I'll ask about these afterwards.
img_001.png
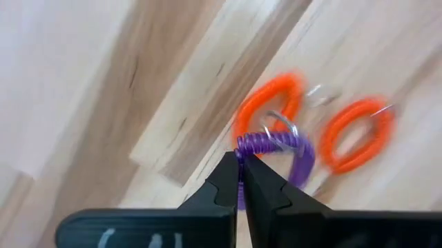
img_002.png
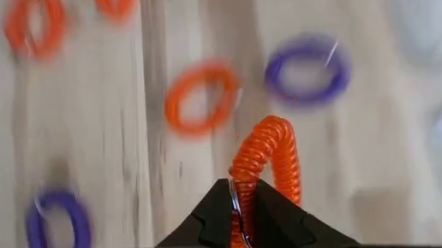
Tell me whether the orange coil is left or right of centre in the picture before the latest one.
right

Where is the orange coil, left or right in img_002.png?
left

